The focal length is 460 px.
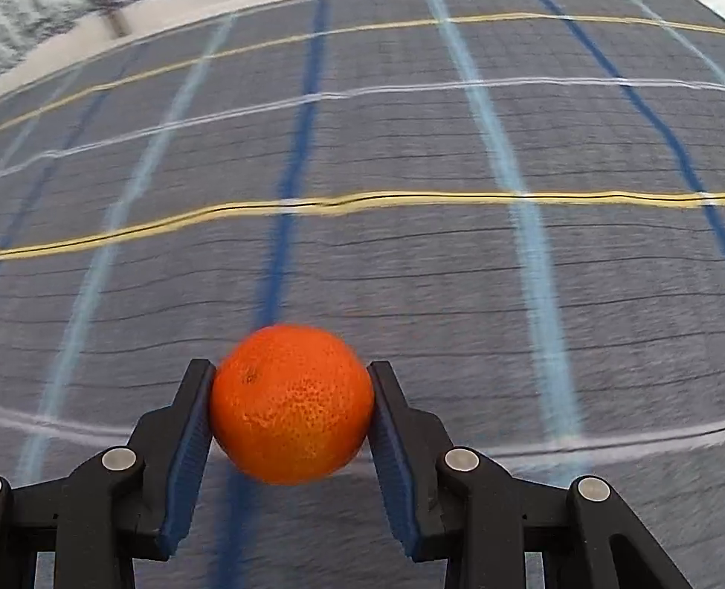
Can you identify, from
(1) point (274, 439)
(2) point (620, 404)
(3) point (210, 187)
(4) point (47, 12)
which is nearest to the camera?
(1) point (274, 439)

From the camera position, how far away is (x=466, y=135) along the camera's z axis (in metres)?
0.224

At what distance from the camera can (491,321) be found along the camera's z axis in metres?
0.162

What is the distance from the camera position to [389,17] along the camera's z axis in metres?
0.334

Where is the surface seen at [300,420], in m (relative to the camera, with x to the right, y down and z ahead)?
(-0.013, 0.027, 0.094)

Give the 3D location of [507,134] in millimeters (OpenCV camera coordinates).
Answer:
(78, -80, 221)

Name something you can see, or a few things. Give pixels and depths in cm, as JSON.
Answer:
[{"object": "orange", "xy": [293, 402], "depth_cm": 9.5}]

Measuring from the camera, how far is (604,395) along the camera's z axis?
13.8 cm

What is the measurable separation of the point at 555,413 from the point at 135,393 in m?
0.154

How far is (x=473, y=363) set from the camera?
0.154 metres

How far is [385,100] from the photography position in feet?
0.835

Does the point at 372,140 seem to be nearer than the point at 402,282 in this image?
No

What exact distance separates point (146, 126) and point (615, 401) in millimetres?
327

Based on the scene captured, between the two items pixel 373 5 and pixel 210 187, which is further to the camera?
pixel 373 5

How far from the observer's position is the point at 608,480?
0.122m

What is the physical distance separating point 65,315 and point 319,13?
0.340 meters

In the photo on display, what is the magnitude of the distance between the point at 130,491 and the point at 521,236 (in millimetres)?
166

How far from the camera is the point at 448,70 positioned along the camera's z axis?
0.267 m
